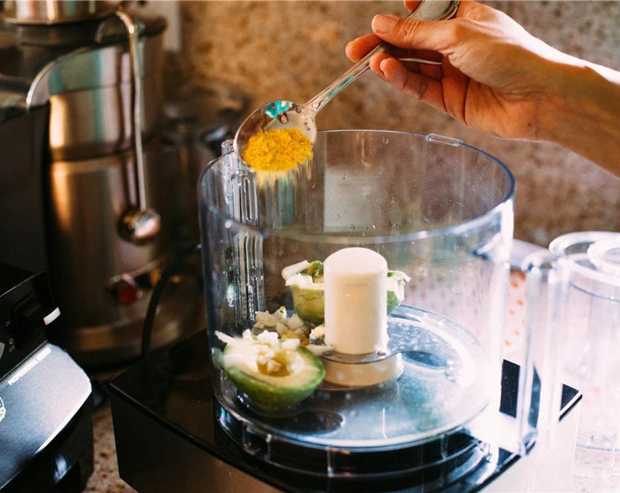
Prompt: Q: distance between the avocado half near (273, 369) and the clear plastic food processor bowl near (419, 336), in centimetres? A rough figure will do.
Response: ~13 cm.

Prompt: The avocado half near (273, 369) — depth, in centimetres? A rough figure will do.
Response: ~76 cm.

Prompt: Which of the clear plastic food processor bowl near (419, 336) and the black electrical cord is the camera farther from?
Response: The black electrical cord.

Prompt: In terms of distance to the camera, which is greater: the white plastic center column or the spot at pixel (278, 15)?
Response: The spot at pixel (278, 15).

